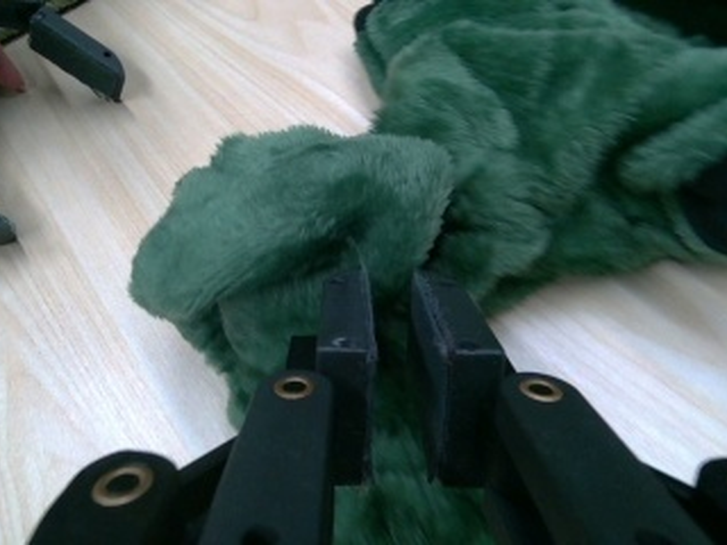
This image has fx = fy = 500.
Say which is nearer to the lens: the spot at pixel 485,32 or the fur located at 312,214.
Pretty sure it's the fur located at 312,214.

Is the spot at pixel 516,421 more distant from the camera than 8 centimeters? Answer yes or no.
no

